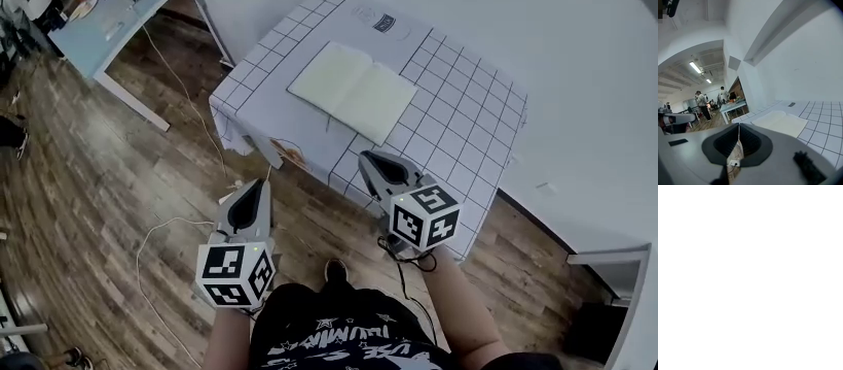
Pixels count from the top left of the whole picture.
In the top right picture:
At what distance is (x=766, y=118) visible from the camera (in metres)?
0.40

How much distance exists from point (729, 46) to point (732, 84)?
5.666 feet

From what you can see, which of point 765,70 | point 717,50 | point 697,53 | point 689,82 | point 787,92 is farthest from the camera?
point 689,82

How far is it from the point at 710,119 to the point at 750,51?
3640 millimetres

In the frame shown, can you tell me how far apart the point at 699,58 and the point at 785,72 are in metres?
3.24

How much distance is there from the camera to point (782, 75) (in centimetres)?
58.6

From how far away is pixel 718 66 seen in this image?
2.84m

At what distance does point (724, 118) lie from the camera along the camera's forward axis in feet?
3.66

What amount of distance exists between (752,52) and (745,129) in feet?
2.98

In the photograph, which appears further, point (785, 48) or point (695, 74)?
point (695, 74)

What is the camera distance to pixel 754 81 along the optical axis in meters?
0.93

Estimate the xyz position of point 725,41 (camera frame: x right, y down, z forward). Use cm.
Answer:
(-42.1, -96.0, 81.8)

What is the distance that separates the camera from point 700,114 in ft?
11.11

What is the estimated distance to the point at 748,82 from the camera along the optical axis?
896 millimetres

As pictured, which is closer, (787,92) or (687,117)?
(687,117)

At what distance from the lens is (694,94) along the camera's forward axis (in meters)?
3.78

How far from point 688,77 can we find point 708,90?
1981 millimetres

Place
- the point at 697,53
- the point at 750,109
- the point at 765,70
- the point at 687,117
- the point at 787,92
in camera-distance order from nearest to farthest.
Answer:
the point at 687,117 < the point at 787,92 < the point at 765,70 < the point at 750,109 < the point at 697,53

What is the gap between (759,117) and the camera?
0.46m

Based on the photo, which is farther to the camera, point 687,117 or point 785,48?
point 785,48

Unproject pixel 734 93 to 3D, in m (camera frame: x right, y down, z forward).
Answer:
(-0.750, 0.034, 2.629)

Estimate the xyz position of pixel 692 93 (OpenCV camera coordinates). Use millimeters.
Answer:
(-5201, 28, 3719)

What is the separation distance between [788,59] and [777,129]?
0.57m
